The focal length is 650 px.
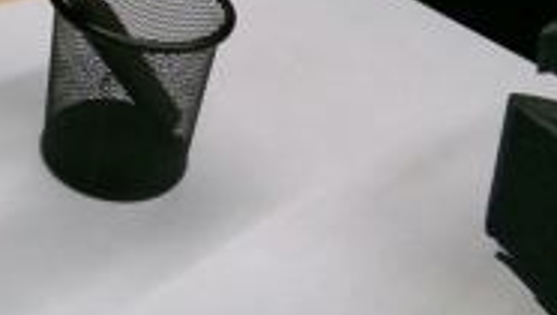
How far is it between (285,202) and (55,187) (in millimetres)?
129

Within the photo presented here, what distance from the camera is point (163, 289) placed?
30.2cm

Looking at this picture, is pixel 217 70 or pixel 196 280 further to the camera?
pixel 217 70

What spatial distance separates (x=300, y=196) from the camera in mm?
383

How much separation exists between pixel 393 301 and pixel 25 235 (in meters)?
0.19

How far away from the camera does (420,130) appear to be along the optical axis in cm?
47.8

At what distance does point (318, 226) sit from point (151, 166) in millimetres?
101

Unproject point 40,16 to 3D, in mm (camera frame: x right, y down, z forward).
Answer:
(-173, -102, 449)

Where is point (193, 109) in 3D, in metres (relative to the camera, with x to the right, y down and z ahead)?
(-0.044, -0.024, 0.323)

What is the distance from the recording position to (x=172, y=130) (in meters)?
0.32

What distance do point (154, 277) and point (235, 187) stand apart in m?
0.08

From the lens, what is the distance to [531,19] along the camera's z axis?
123.9 centimetres

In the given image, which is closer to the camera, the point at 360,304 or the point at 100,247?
the point at 100,247

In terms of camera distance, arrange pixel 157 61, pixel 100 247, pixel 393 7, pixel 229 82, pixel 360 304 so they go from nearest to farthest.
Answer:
1. pixel 157 61
2. pixel 100 247
3. pixel 360 304
4. pixel 229 82
5. pixel 393 7

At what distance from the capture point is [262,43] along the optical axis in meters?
0.51

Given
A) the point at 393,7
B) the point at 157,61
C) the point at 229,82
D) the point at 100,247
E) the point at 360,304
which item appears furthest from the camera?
the point at 393,7

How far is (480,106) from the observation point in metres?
0.53

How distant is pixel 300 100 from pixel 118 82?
0.20 m

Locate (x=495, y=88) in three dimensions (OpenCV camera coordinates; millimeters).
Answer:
(177, -58, 562)

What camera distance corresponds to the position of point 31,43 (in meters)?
0.42

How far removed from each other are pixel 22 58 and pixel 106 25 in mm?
152

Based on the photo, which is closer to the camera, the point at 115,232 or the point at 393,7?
the point at 115,232

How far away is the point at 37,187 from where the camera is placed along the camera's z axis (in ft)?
1.07
